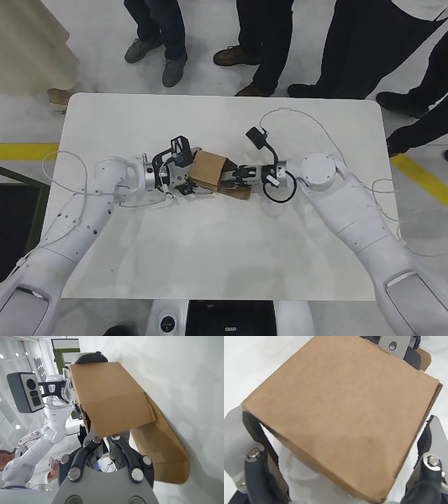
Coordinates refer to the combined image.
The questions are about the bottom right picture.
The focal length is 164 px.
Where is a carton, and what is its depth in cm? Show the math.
Position in the image: (342, 418)
Opposite edges: (277, 369), (410, 446)
Apparent size = √((410 - 277)² + (446 - 369)²) = 154 px
Real size ≈ 9.2 cm
Distance from the camera = focal length × real size / apparent size = 164 × 9.2 / 154 = 9.8 cm
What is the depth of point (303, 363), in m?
0.104
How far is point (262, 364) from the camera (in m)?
0.183
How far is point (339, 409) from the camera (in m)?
0.096
